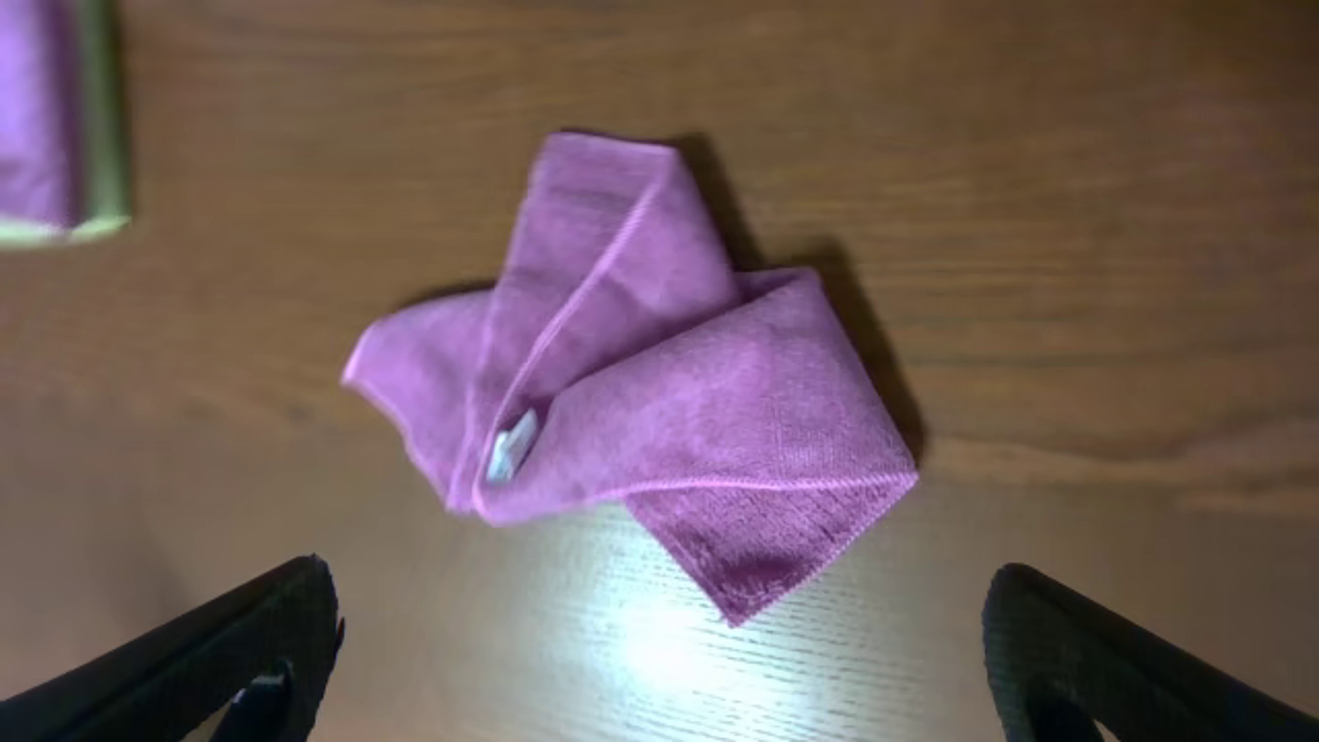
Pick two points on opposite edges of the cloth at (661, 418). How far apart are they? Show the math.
Real span ≈ 19.2 cm
Opposite edges: (504, 270), (818, 567)
Apparent span = sqrt((818 - 504)^2 + (567 - 270)^2) = 432 px
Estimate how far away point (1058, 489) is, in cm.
25.3
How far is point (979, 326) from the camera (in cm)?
25.6
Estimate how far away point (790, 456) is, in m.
0.253
